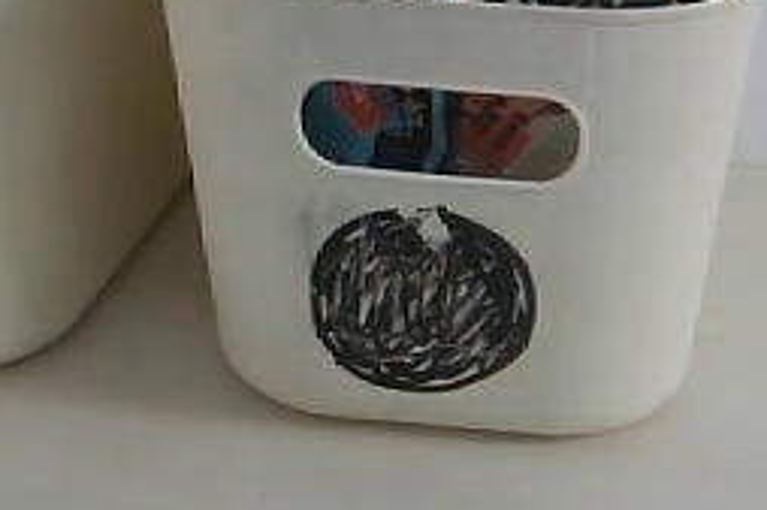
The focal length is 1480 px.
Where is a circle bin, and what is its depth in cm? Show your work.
Location: (602, 251)
Edge pixels: (188, 125), (735, 125)
Apparent size = 735 - 188 = 547 px
True size ≈ 15.6 cm
Distance = focal length · true size / apparent size = 1480 · 15.6 / 547 = 42.2 cm
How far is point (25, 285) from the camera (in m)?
0.477
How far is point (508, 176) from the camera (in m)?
0.486
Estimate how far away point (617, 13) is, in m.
0.380
